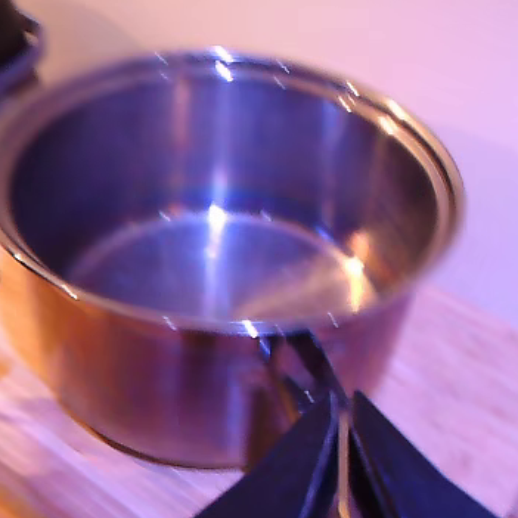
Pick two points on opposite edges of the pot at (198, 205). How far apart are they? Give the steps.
Actual size ≈ 22.0 cm
Edges: (37, 315), (451, 161)
Size in pixels = √((451 - 37)² + (315 - 161)²) = 442 px
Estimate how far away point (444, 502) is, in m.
0.088
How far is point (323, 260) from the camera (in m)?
0.456
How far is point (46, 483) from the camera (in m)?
0.328
